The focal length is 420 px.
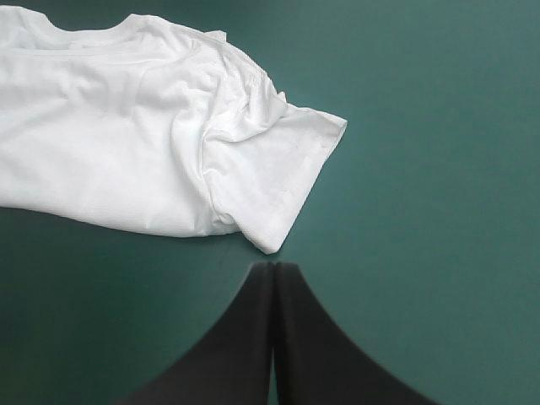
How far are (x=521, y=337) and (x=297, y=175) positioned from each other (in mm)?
265

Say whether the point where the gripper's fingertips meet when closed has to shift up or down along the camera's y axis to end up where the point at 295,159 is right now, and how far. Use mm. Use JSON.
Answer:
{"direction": "up", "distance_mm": 58}

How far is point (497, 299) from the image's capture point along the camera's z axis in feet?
1.347

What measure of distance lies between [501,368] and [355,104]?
30.9 centimetres

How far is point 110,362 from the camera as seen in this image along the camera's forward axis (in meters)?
0.380

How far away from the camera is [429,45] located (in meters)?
0.540

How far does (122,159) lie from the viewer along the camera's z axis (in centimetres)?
46.6

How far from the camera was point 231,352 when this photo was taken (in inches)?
2.93

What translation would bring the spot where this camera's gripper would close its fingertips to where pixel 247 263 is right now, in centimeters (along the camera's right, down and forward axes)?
(-2.3, 4.9, 29.8)

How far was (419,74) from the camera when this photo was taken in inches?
20.52

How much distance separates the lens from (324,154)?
47.1 centimetres

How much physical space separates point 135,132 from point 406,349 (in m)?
0.364

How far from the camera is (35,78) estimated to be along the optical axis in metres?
0.505

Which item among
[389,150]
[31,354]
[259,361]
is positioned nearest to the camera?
[259,361]

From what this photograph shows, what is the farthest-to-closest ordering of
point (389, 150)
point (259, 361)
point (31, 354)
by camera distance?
point (389, 150) → point (31, 354) → point (259, 361)

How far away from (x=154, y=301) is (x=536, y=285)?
37.5cm

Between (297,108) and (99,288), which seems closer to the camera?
(99,288)

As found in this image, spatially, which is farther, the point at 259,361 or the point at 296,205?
the point at 296,205

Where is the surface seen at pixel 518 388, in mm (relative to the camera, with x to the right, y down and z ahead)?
(225, 186, 378)

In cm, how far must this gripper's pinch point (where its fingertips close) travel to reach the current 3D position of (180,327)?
30.3

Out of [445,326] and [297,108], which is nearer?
[445,326]

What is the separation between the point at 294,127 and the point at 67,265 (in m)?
0.281

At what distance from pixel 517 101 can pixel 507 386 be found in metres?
0.321

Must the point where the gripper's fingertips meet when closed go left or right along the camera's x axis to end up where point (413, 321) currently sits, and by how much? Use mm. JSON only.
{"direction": "right", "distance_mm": 136}

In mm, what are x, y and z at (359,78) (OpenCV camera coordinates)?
(112, -130, 518)

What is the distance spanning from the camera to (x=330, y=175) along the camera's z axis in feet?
1.520

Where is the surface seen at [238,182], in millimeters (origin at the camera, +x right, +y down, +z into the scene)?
(-34, 0, 455)
